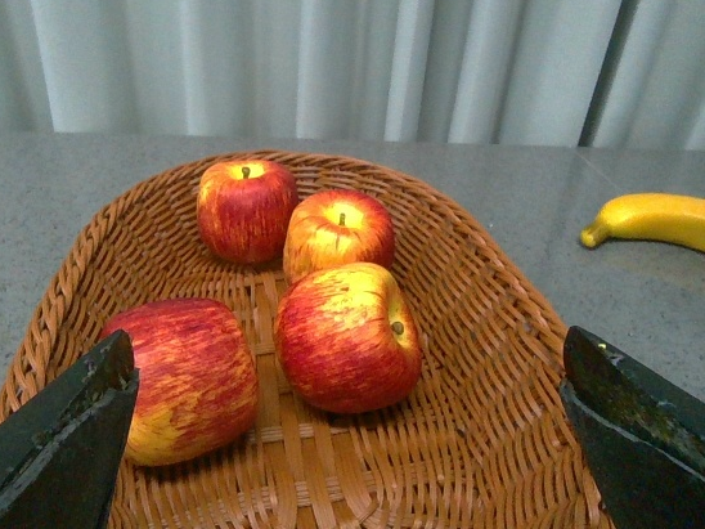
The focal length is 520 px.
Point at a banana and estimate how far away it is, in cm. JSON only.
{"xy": [672, 219], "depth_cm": 41.4}
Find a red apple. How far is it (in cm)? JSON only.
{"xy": [246, 201], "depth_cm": 31.7}
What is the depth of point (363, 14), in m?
0.59
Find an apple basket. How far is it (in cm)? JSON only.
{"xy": [480, 451], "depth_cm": 22.9}
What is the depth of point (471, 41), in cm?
58.0
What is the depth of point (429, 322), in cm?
30.6
